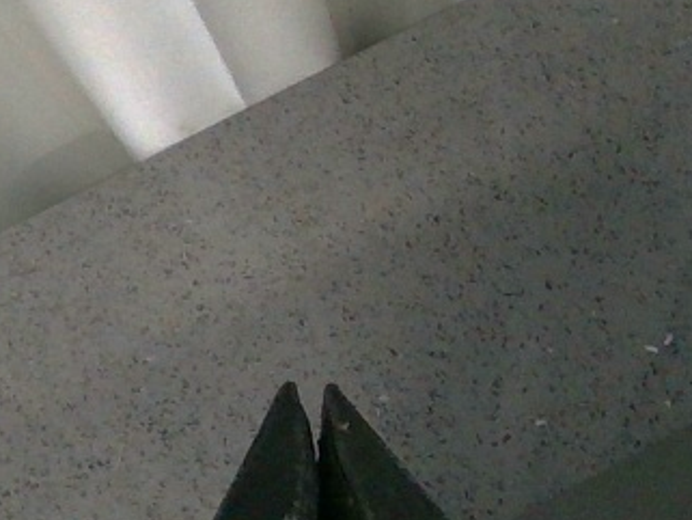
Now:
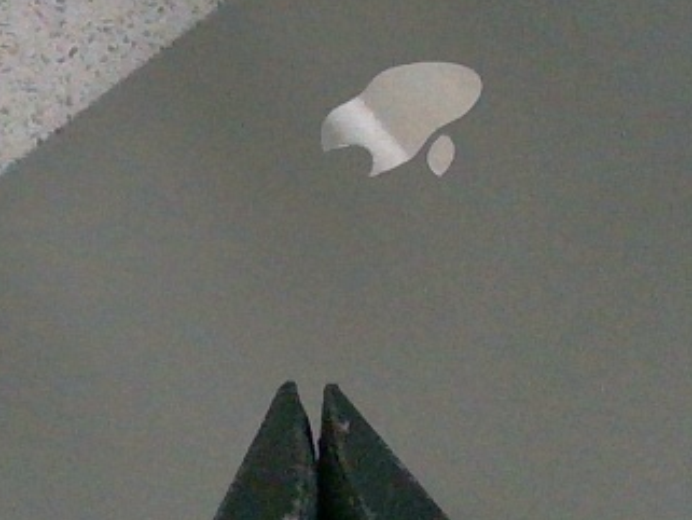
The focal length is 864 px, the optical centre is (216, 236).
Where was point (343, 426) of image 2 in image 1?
on the gripper
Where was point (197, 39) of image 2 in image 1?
[632, 458]
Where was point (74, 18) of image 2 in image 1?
[509, 405]
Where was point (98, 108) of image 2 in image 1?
[534, 504]
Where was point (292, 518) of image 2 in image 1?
on the gripper
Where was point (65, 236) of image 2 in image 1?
out of view
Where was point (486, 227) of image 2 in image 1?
out of view
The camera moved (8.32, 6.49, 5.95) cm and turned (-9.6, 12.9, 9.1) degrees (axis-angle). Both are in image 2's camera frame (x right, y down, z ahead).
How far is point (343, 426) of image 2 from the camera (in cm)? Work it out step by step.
Same point in image 1: it moves with the camera, so can't triangulate
Estimated depth ~ 8.8 cm
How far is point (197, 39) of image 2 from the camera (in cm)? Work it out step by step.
Same point in image 1: (632, 458)
Lens distortion: small
Corrected for the turn = (632, 458) rotated by (9.6, -12.9, -9.1) degrees = (422, 251)
Parallax in x = 422 - 197 = 225 px
Pixels from centre = 422 - 216 = 206 px
Depth = (focal length * move right - pixels from centre * move ahead) / parallax = (864 * 8.32 - 206 * 5.95) / 225 = (7188.48 - 1225.7) / 225 = 5962.78 / 225 = 26.5 cm
